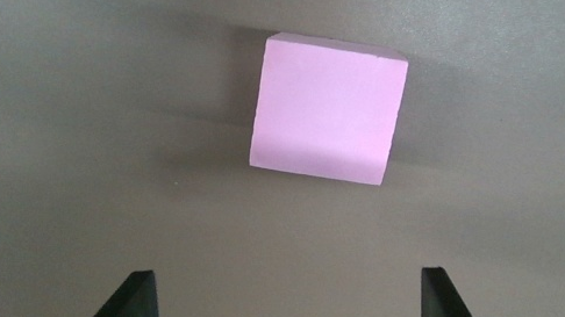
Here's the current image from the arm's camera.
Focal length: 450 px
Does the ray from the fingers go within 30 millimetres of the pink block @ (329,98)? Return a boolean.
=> false
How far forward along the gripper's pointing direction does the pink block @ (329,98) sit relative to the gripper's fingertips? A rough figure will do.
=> About 0.04 metres along the axis.
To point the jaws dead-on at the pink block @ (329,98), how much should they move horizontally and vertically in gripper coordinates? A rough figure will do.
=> The gripper should go 0.02 metres to the right and 0.06 metres up.
